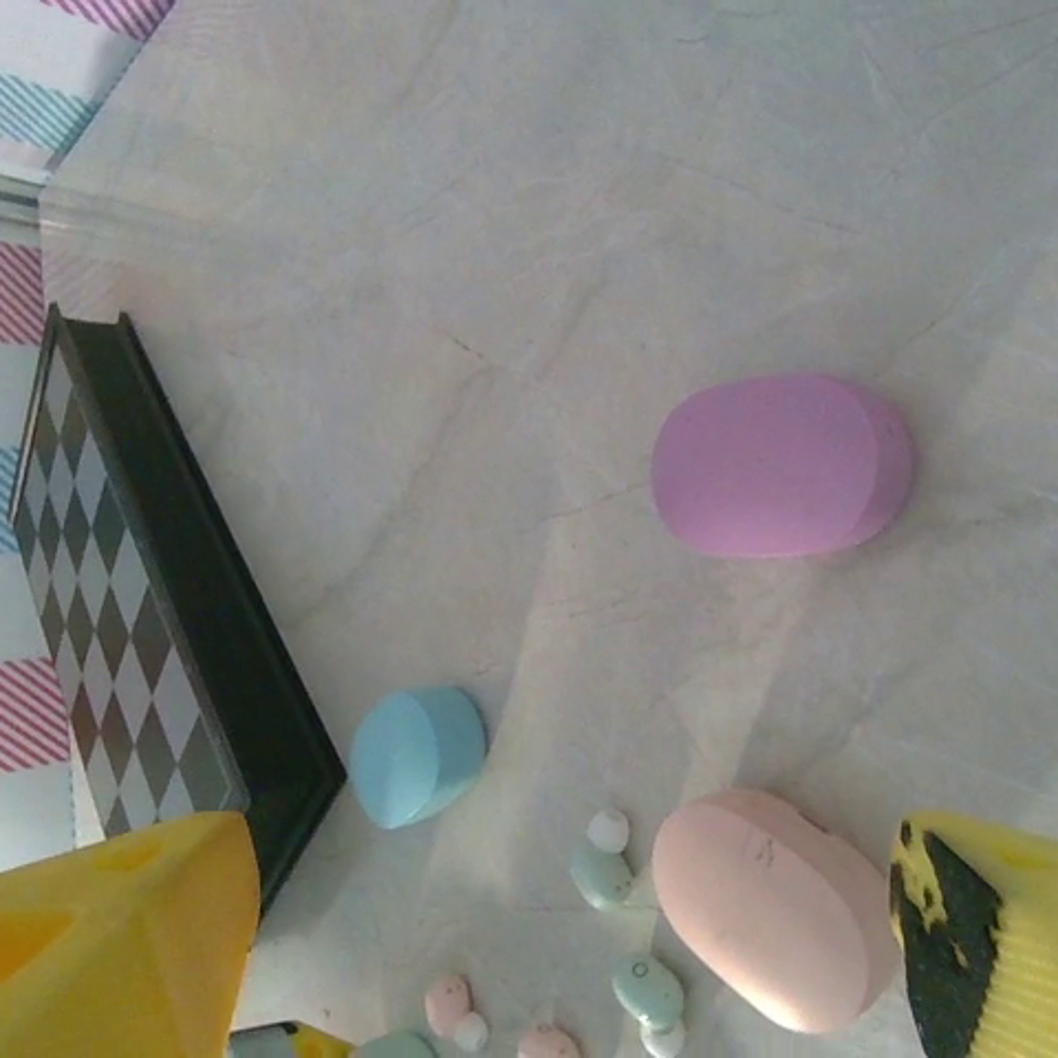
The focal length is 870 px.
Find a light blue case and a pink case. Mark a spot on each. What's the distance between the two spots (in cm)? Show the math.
Light blue case: pixel (419, 748), depth ≈ 28.9 cm
Pink case: pixel (776, 902), depth ≈ 19.3 cm
Difference in the image plane ≈ 9.6 cm
Depth difference = 28.9 - 19.3 = 9.6 cm
Straight-line distance = sqrt(difference in the image plane^2 + depth difference^2) = sqrt(9.6^2 + 9.6^2) = 13.6 cm
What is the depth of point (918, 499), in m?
0.194
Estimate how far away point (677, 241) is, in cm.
23.9
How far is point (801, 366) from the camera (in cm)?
21.3
